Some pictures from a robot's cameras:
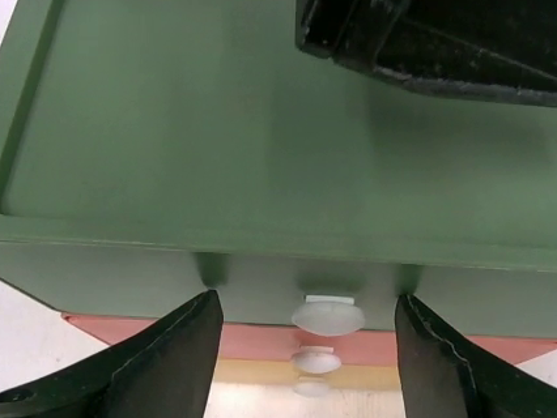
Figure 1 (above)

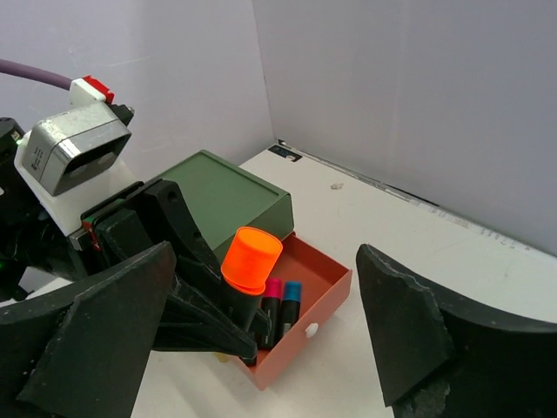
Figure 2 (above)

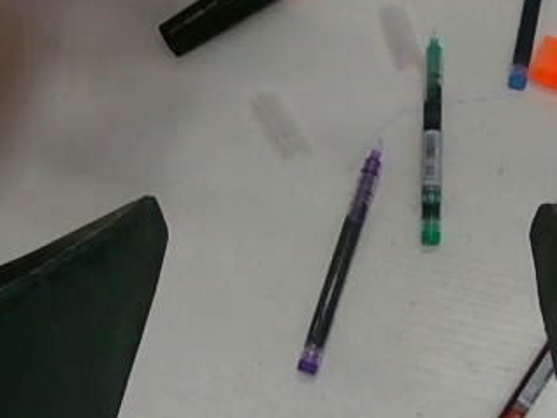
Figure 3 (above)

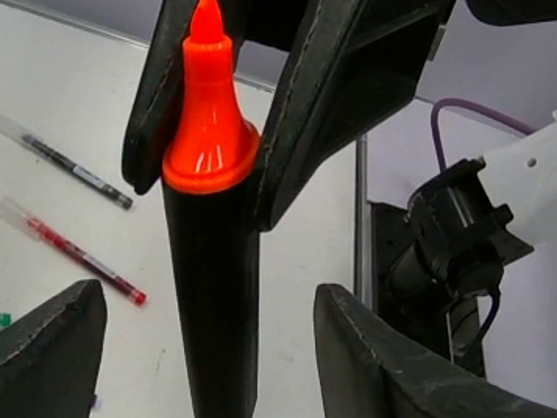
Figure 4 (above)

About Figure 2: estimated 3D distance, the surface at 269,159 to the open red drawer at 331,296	55.4 cm
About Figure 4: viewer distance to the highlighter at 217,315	12.1 cm
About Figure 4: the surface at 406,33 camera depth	14.9 cm
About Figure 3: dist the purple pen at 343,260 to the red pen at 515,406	10.3 cm
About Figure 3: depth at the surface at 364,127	36.7 cm
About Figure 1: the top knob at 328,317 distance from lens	14.5 cm
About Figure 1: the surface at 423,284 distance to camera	12.7 cm
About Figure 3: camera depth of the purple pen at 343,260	34.1 cm
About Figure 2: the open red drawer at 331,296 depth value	44.7 cm
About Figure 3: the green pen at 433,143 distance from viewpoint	34.5 cm
